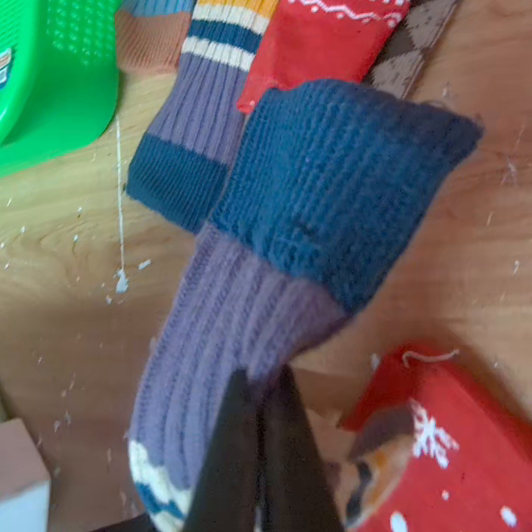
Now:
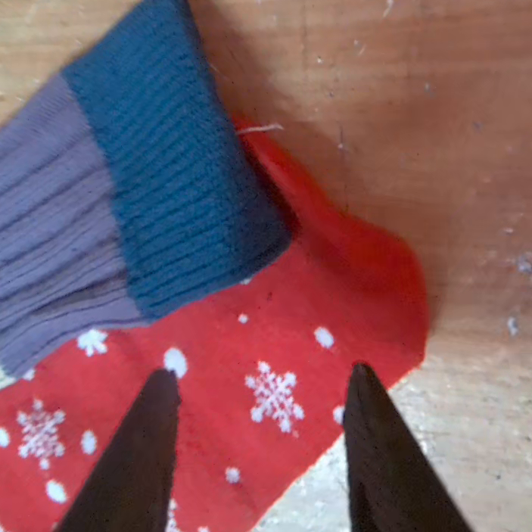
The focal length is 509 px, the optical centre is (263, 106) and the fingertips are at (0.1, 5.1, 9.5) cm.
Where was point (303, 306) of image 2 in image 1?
[490, 488]
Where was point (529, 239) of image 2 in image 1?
out of view
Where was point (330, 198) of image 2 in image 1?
[493, 404]
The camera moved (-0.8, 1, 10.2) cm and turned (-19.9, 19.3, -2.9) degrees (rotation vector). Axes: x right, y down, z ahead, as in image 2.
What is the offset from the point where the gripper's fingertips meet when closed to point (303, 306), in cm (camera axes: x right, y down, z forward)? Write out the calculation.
Match in image 1: (490, 488)
Lens distortion: small, but non-square pixels can throw off triangulation
Depth ≈ 13.3 cm
Right of the camera ≈ 1.0 cm
Down from the camera ≈ 4.9 cm
Offset = (right, down, depth) − fingertips = (1.0, 4.9, 13.3) − (0.1, 5.1, 9.5) = (0.9, -0.2, 3.8) cm
Between the fingers? no
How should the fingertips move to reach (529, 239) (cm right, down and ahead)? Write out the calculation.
Match in image 1: out of view, so can't triangulate
Depth ≈ 12.4 cm
Right of the camera ≈ 6.5 cm
Down from the camera ≈ 3.0 cm
Offset = (right, down, depth) − fingertips = (6.5, 3.0, 12.4) − (0.1, 5.1, 9.5) = (6.4, -2.1, 2.9) cm
Between the fingers? no
